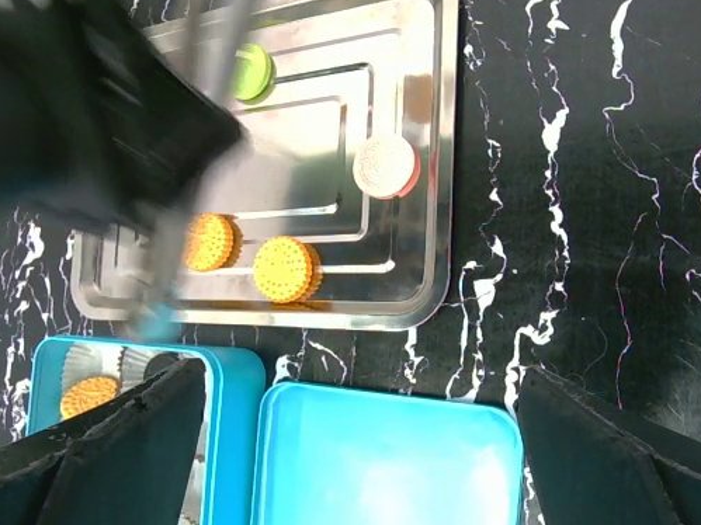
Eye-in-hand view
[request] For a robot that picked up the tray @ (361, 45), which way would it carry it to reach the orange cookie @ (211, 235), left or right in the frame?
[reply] left
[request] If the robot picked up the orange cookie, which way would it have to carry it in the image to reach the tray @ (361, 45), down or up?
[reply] up
